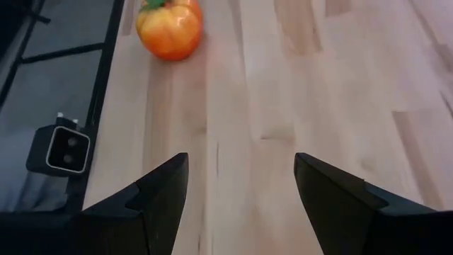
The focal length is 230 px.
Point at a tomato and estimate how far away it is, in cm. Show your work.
Position in the image: (168, 24)
Endpoints: (137, 30), (202, 30)
Apparent span = 202 - 137 = 65 px
True span: about 7.2 cm
Depth = focal length * true span / apparent span = 230 * 7.2 / 65 = 25.5 cm
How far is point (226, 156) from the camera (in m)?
0.231
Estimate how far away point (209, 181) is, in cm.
22.5
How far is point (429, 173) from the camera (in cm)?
18.5
